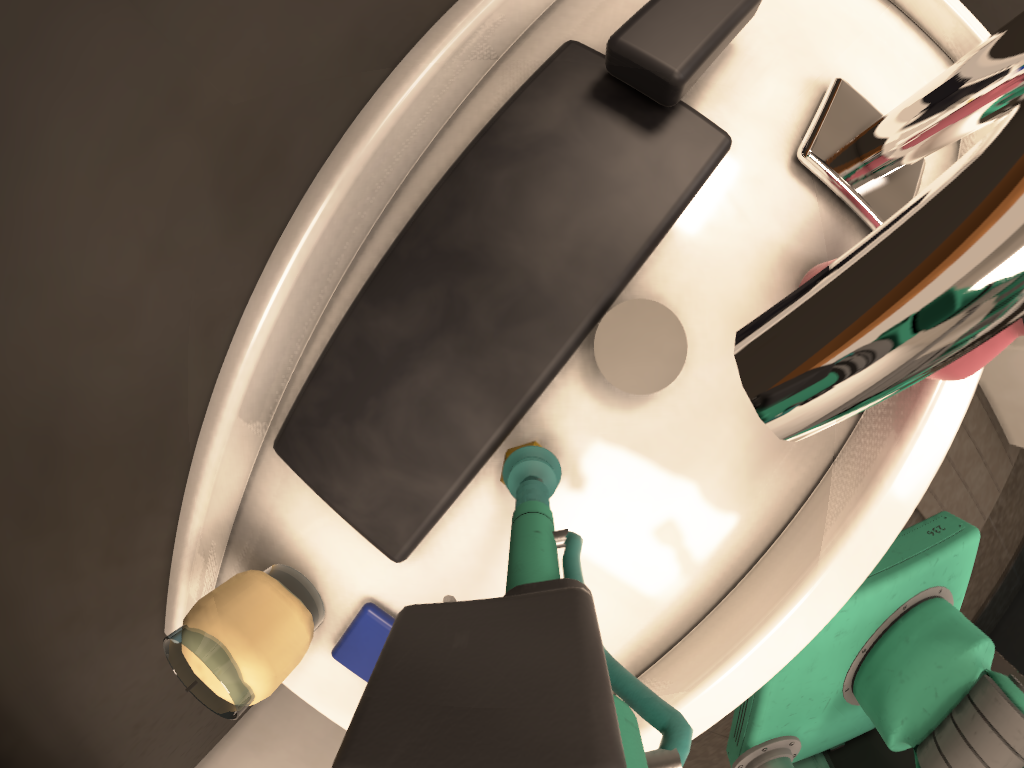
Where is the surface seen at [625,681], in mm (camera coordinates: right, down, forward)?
(25, 66, 73)

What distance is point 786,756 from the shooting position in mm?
256

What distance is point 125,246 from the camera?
110 millimetres

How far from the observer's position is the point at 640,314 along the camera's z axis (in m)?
0.212

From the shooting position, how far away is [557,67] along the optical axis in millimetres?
206

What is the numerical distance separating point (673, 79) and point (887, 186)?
175 millimetres

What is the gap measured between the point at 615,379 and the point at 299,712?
1.837 metres

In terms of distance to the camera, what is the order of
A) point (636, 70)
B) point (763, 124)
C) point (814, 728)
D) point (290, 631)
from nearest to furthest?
point (636, 70) → point (763, 124) → point (290, 631) → point (814, 728)

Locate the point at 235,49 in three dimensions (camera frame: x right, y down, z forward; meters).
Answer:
(-0.108, -0.130, 0.097)

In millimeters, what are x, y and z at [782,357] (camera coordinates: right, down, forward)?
(48, -5, 63)

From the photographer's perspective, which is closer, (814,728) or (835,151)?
(835,151)

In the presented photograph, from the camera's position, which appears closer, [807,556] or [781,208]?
[807,556]

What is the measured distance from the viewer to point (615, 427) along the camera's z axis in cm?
24.2

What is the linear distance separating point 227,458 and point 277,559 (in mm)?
114

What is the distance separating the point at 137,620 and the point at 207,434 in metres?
0.228

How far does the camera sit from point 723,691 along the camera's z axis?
187 millimetres

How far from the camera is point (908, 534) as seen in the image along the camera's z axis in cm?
28.8

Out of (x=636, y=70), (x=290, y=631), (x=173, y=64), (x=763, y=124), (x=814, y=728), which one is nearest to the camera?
(x=173, y=64)

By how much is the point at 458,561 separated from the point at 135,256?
26.3cm

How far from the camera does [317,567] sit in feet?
0.947

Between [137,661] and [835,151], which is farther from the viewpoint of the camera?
[137,661]

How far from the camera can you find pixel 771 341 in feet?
0.216

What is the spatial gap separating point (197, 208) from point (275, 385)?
143mm
